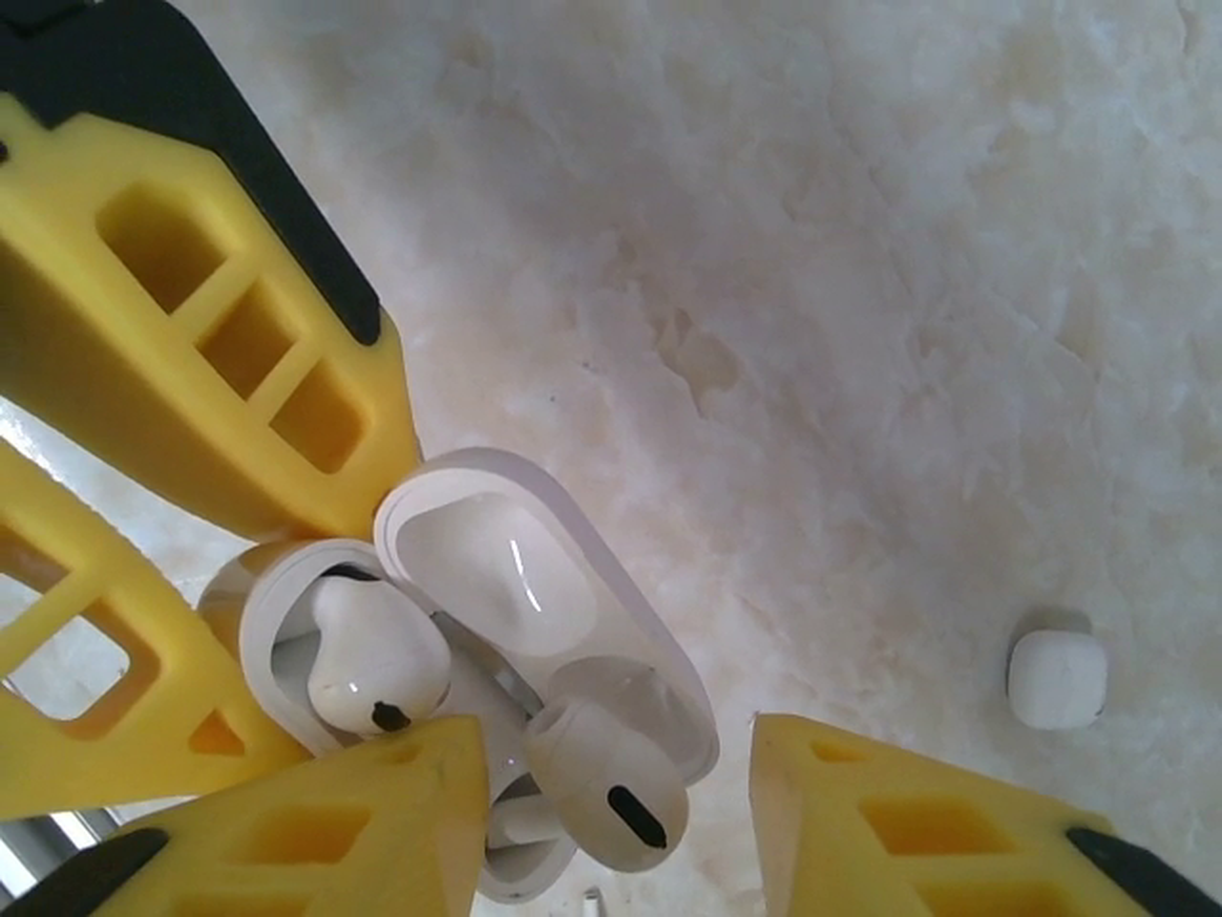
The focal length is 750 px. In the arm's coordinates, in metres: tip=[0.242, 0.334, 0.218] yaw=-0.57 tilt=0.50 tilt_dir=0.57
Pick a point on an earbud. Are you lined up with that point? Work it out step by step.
Earbud: pixel (617, 791)
Going straight down, the gripper lands at: (616, 750)
Offset right in the picture ~ -0.001 m
Offset up in the picture ~ -0.003 m
Picture right, in the arm's axes = (cos(yaw), sin(yaw)) = (cos(-0.57), sin(-0.57)) = (0.842, -0.540)
Picture up, in the arm's axes = (-sin(yaw), cos(yaw)) = (0.540, 0.842)
Move = offset right * picture right + offset up * picture up = -0.001 * (0.842, -0.540) + (-0.003) * (0.540, 0.842) = (-0.002, -0.002) m
Target = tip + move = (0.242, 0.334) + (-0.002, -0.002) = (0.240, 0.332) m
Length of the move = sqrt((-0.002)**2 + (-0.002)**2) = 0.003 m
Lined up (within 0.02 m)? 0.003 < 0.02, so yes
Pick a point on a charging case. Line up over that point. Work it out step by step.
Charging case: pixel (482, 539)
Going straight down, the gripper lands at: (616, 750)
Offset right in the picture ~ -0.016 m
Offset up in the picture ~ 0.027 m
Picture right, in the arm's axes = (cos(yaw), sin(yaw)) = (cos(-0.57), sin(-0.57)) = (0.842, -0.540)
Picture up, in the arm's axes = (-sin(yaw), cos(yaw)) = (0.540, 0.842)
Move = offset right * picture right + offset up * picture up = -0.016 * (0.842, -0.540) + 0.027 * (0.540, 0.842) = (0.001, 0.031) m
Target = tip + move = (0.242, 0.334) + (0.001, 0.031) = (0.243, 0.365) m
Length of the move = sqrt(0.001**2 + 0.031**2) = 0.031 m
Lined up to begin with (within 0.02 m)? 0.031 >= 0.02, so no
